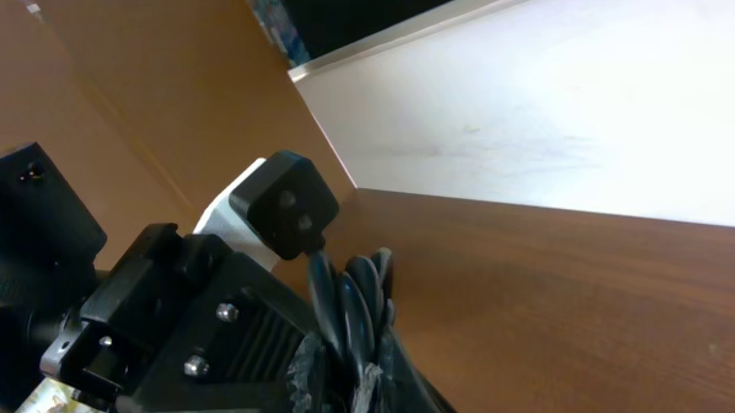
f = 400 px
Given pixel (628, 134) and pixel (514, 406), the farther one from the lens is pixel (628, 134).
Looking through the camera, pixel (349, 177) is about 122 cm away.
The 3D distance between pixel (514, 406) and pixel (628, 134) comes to 39 cm.
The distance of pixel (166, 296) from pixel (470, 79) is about 64 cm.
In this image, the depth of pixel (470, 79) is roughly 68 cm.
